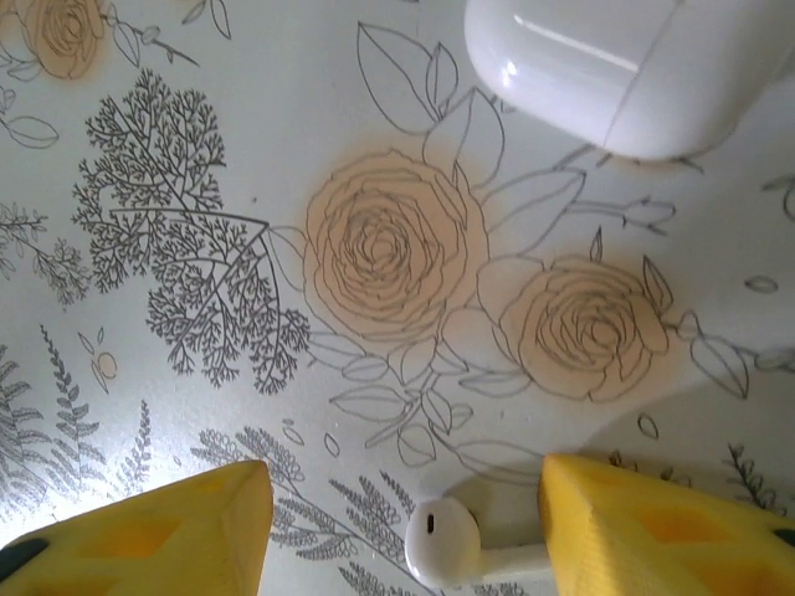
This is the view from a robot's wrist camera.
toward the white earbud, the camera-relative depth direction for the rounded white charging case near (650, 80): farther
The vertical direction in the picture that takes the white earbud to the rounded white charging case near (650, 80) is up.
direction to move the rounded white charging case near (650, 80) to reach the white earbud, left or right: left
